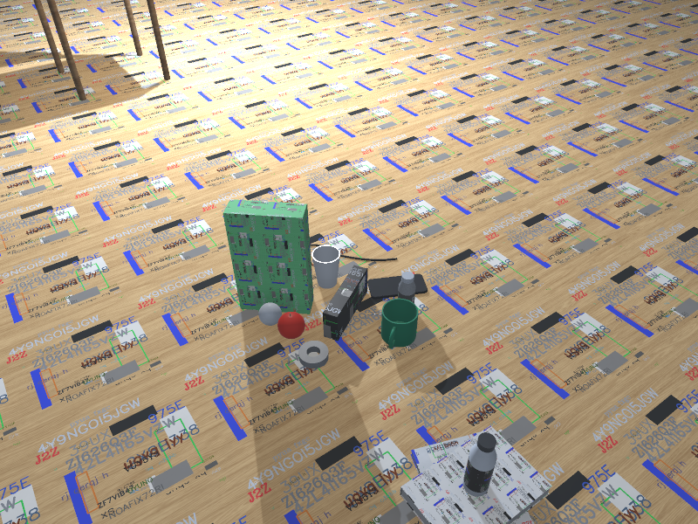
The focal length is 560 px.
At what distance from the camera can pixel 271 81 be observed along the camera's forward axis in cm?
257.3

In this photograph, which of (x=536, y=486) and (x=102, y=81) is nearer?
(x=536, y=486)

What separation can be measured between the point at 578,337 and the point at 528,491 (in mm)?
474

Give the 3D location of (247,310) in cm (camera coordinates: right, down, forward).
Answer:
(-26.0, 12.4, 144.1)

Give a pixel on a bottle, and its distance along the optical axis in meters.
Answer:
(480,465), 0.947 meters

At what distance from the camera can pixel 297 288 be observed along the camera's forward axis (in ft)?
4.508

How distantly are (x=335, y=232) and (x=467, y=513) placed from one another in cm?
91.3

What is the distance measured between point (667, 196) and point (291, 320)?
51.52 inches

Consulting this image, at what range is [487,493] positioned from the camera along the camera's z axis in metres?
1.013

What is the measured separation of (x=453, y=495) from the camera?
39.83 inches

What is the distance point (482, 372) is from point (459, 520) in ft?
1.246

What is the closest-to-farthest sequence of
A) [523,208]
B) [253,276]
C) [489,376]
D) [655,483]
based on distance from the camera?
[655,483]
[489,376]
[253,276]
[523,208]

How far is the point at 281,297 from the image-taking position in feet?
4.593

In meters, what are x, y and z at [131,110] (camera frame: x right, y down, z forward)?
(-0.908, -0.631, 2.353)

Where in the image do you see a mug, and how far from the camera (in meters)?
[399,314], 1.387 meters

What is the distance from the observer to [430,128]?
7.224 feet

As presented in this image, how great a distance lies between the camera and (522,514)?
101.2cm

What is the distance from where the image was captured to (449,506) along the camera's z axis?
99.6 centimetres

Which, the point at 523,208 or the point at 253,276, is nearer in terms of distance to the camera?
the point at 253,276

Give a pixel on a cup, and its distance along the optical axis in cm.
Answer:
[326, 269], 144.6 cm
